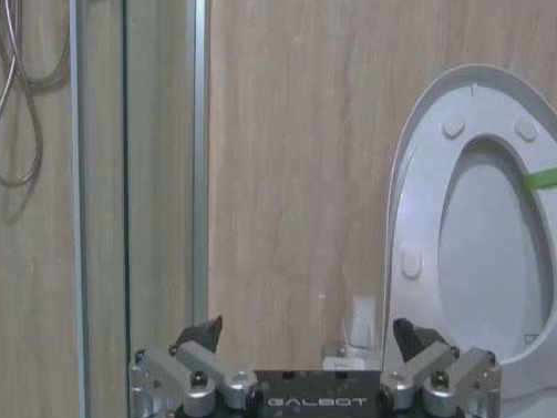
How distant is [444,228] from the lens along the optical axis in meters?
0.669

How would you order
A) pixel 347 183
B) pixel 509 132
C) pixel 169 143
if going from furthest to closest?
pixel 347 183, pixel 169 143, pixel 509 132

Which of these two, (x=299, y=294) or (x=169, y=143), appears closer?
(x=169, y=143)

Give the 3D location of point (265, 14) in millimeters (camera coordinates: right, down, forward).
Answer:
(-35, -372, 922)

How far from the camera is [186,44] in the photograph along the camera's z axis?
2.949 ft

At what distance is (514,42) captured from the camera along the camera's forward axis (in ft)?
2.929

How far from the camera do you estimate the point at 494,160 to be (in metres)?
0.667

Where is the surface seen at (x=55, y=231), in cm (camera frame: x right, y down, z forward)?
(-60.9, 4.6, 100.1)

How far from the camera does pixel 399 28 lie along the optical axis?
90.5cm

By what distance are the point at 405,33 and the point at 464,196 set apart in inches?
15.65

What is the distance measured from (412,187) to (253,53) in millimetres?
510

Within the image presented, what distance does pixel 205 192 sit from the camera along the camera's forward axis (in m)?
0.970

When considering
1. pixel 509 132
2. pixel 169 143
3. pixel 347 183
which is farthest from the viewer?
pixel 347 183

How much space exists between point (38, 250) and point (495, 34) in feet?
4.239

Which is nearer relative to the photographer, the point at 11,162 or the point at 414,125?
the point at 414,125

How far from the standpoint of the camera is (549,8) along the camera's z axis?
2.878 ft

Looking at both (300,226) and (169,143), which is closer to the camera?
(169,143)

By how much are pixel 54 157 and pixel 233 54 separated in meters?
0.526

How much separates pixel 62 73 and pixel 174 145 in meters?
0.365

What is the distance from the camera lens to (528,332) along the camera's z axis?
2.128ft

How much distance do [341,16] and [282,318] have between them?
61.7 centimetres

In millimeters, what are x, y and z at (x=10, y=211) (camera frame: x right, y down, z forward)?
(-731, 5, 1002)

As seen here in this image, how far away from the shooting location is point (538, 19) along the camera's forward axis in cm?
88.2
